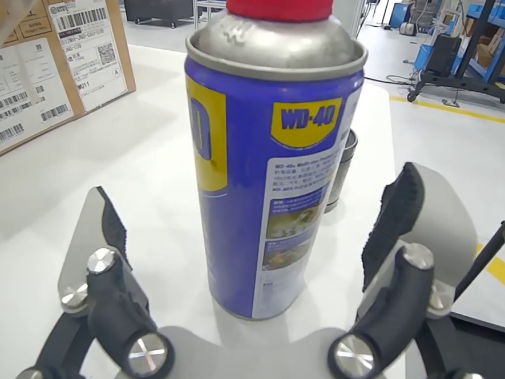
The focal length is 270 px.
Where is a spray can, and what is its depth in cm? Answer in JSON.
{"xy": [272, 107], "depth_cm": 7.8}
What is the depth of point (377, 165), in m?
0.308
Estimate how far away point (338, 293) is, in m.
0.189
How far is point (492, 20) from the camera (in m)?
2.370
